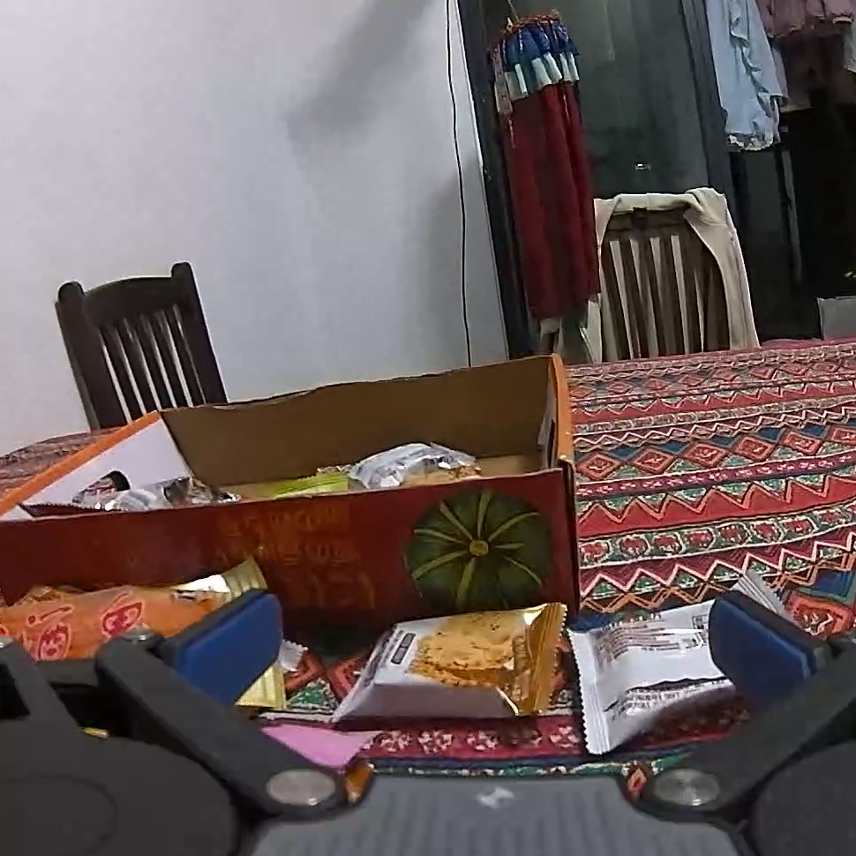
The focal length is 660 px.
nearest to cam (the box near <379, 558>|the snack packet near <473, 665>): snack packet
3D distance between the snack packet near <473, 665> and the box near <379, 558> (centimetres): 6.6
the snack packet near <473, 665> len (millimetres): 74
